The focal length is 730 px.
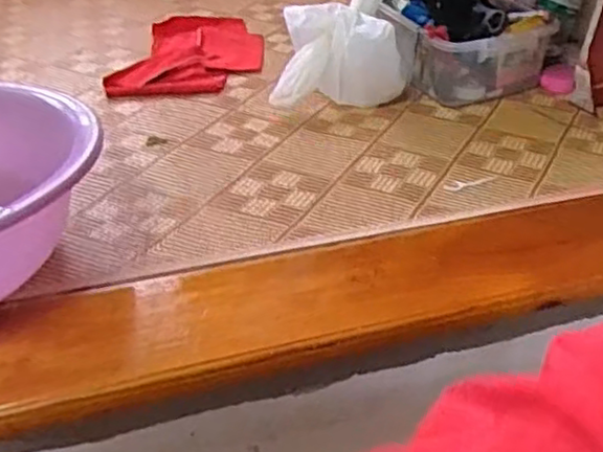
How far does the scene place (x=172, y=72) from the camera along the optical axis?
105.6cm

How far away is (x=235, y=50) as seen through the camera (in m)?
1.125

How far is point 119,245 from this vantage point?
74.8 centimetres

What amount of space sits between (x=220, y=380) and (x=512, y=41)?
0.592 meters

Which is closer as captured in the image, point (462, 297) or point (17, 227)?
point (17, 227)

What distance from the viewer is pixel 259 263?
2.320 feet

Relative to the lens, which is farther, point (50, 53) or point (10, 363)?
point (50, 53)

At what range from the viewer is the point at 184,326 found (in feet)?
2.114

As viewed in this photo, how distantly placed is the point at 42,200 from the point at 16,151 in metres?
0.406

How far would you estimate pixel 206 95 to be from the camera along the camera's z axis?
1021 millimetres

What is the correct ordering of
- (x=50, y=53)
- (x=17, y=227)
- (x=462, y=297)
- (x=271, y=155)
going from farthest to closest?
(x=50, y=53), (x=271, y=155), (x=462, y=297), (x=17, y=227)

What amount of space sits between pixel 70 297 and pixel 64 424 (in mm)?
110

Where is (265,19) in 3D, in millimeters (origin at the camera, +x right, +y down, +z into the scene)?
(-59, -348, 1227)

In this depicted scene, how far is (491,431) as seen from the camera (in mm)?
263

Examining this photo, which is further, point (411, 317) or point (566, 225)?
point (566, 225)

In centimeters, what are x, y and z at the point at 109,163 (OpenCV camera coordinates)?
(-21.3, -7.2, 86.4)

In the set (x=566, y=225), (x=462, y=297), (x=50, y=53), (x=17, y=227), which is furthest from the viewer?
(x=50, y=53)

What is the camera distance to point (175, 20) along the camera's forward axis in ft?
3.972

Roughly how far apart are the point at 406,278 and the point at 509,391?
41.1 cm

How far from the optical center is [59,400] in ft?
2.002

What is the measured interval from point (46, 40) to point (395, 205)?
66.7 centimetres

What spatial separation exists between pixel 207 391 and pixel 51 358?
0.408ft

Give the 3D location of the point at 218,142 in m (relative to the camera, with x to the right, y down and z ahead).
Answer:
(-0.100, -0.103, 0.916)
